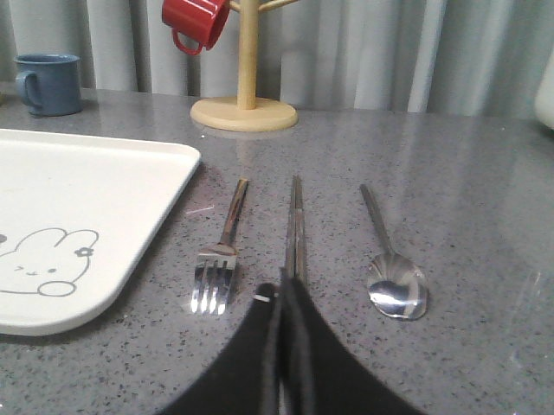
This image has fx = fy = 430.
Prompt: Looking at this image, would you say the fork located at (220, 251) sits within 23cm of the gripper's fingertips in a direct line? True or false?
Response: True

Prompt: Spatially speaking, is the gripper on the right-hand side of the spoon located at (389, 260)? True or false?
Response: False

